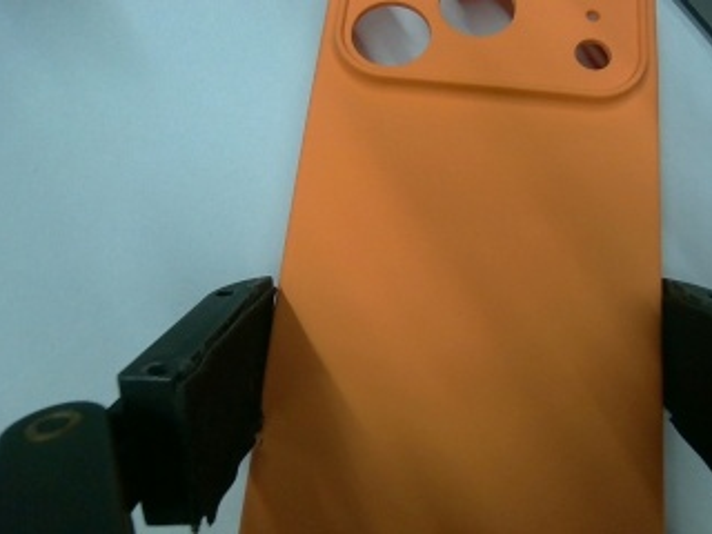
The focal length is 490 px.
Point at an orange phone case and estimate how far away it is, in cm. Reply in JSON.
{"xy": [463, 401], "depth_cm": 7.8}
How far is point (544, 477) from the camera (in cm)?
7.5
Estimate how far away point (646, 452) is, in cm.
7.6
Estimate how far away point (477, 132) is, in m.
0.087
